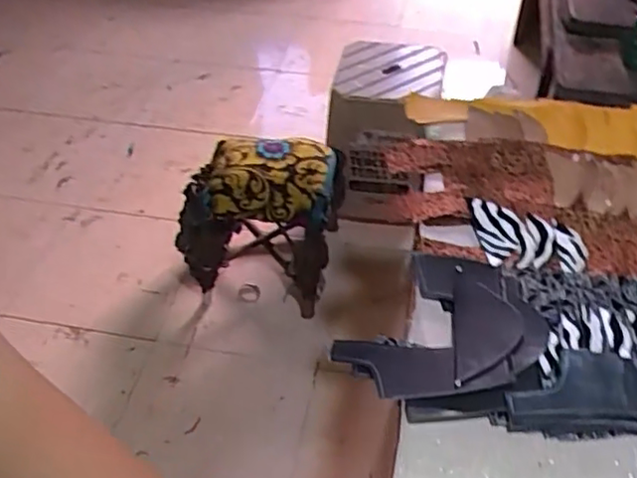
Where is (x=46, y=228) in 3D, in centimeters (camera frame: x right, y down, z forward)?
(-81.9, -3.3, 196.8)

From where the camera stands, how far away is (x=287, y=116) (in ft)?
7.646

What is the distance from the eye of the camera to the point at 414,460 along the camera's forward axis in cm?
58.2

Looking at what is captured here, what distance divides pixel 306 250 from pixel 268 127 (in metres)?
0.935

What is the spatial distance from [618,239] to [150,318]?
4.017ft

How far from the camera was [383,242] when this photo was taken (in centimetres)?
184.8

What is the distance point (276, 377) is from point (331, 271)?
42.8 cm

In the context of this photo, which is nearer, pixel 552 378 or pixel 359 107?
pixel 552 378

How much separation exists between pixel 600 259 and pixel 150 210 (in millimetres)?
1490

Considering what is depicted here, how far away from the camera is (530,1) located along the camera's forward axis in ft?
7.924

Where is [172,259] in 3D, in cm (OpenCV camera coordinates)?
(-39.8, 5.7, 177.4)

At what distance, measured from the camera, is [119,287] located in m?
1.779

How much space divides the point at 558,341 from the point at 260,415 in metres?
0.961

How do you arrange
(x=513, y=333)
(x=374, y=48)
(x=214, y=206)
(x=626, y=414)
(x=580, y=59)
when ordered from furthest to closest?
(x=374, y=48) → (x=214, y=206) → (x=580, y=59) → (x=513, y=333) → (x=626, y=414)

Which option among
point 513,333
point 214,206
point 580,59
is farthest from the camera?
point 214,206

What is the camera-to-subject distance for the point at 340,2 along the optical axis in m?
2.761

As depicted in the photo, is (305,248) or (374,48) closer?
(305,248)

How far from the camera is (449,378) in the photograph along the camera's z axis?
0.621 metres

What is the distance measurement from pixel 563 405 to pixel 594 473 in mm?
63

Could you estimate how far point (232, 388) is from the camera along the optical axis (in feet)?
5.022

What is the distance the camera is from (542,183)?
82.7 cm

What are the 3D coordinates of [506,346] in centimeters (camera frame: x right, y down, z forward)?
(18.7, 10.7, 64.0)

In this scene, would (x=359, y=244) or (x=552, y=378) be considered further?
(x=359, y=244)
